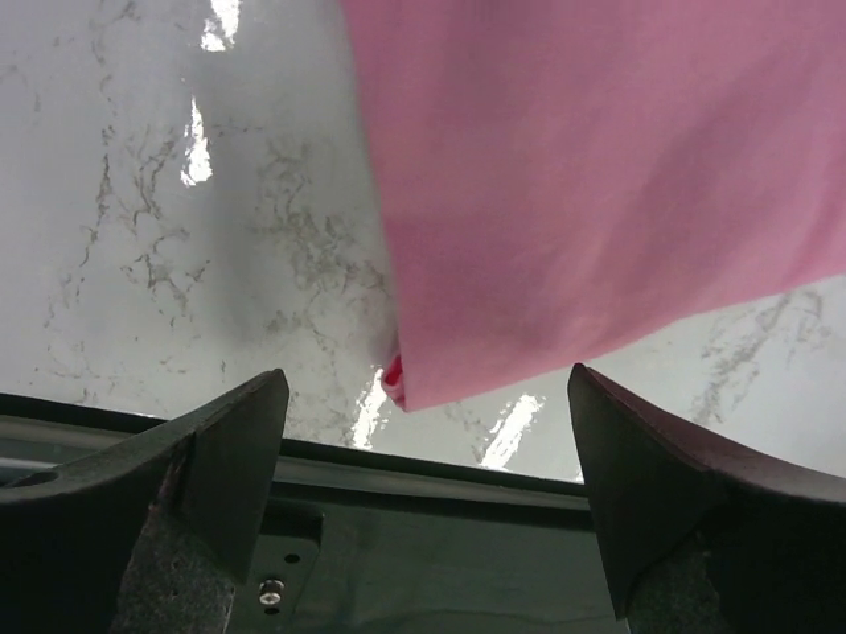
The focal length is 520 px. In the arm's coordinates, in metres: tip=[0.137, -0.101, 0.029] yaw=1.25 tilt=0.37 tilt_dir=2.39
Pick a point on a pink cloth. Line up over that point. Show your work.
Pink cloth: at (603, 171)
Spot straight below the gripper: (413, 337)
Gap right in the picture ≈ 0.055 m
Gap up in the picture ≈ 0.052 m
Picture right, in the arm's axes = (cos(yaw), sin(yaw)) = (cos(1.25), sin(1.25)) = (0.315, 0.949)
Picture up, in the arm's axes = (-sin(yaw), cos(yaw)) = (-0.949, 0.315)
Move = gap right × picture right + gap up × picture up = 0.055 × (0.315, 0.949) + 0.052 × (-0.949, 0.315) = (-0.032, 0.069) m
Target = tip + move = (0.137, -0.101) + (-0.032, 0.069) = (0.105, -0.032) m
Length of the move = √((-0.032)² + 0.069²) = 0.076 m
Lined up already (within 0.02 m)? 0.076 ≥ 0.02, so no
